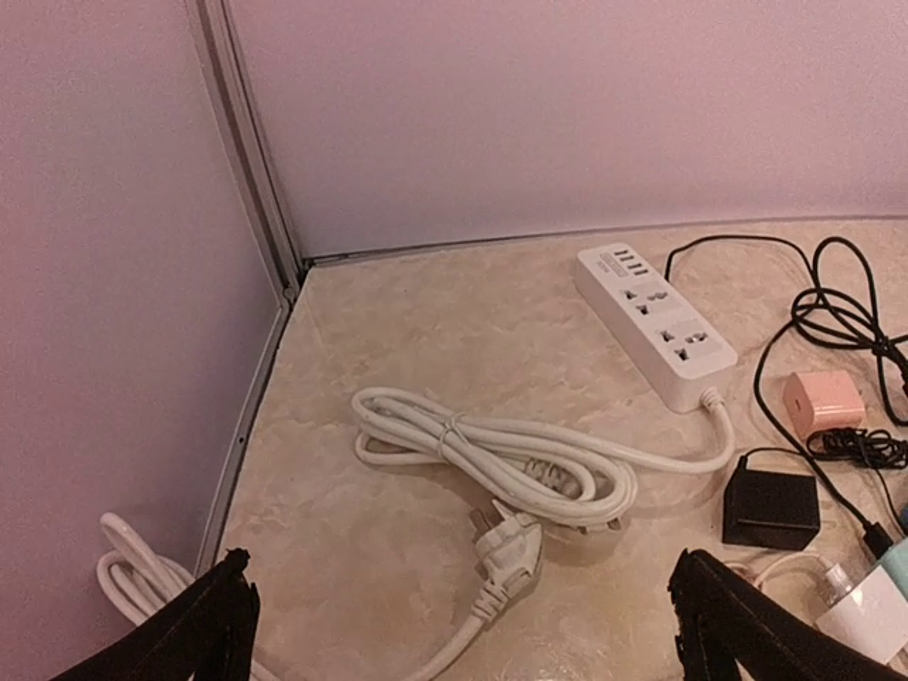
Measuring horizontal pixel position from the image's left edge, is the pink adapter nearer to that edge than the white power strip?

no

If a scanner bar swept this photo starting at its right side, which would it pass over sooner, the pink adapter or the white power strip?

the pink adapter

